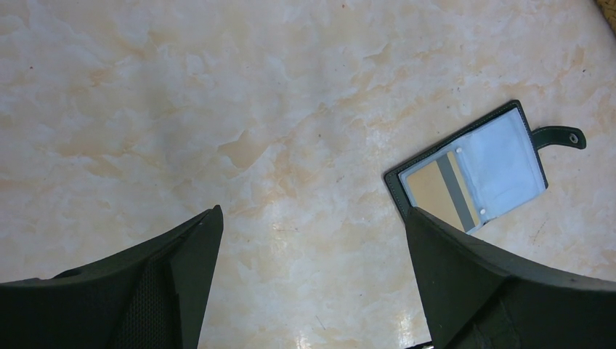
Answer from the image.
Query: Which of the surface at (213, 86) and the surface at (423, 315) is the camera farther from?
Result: the surface at (423, 315)
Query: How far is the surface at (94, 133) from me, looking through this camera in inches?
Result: 9.8 in
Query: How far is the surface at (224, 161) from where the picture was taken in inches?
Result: 10.7 in
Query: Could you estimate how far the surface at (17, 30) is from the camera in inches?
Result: 9.0 in
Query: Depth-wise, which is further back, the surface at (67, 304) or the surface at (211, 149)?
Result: the surface at (211, 149)
